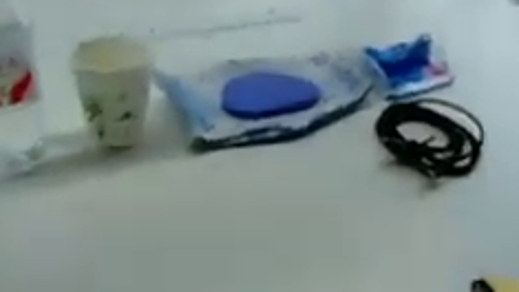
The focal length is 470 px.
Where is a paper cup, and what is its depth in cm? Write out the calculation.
Location: (109, 65)
Opposite edges: (111, 38), (111, 147)
Span in the image = 147 - 38 = 109 px
Actual span ≈ 9.1 cm
Distance from the camera = focal length * actual span / span in the image = 470 * 9.1 / 109 = 39.2 cm
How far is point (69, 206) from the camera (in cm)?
33.0
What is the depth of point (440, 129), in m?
0.445
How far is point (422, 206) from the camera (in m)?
0.346
